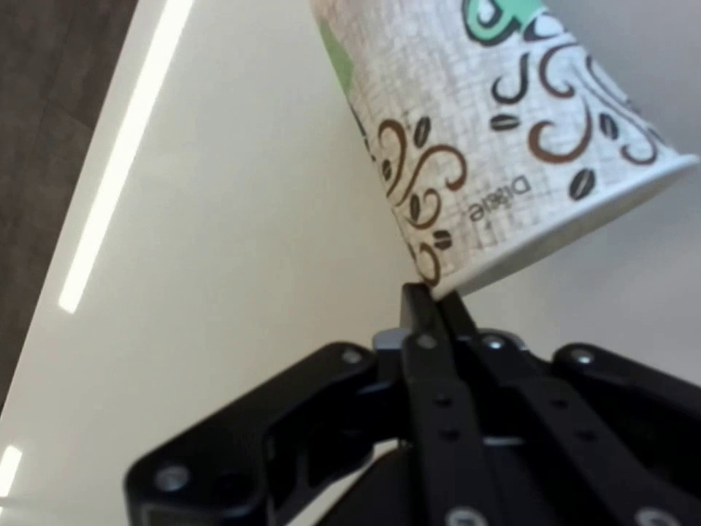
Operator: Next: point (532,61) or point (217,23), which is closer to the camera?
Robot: Point (532,61).
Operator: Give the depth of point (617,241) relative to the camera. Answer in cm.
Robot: 24.2 centimetres.
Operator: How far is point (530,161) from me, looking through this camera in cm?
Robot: 12.6 centimetres.
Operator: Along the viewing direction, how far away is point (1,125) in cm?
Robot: 135.4 centimetres.
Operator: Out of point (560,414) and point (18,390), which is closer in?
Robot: Point (560,414).
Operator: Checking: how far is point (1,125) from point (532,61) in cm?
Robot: 157.7 centimetres.
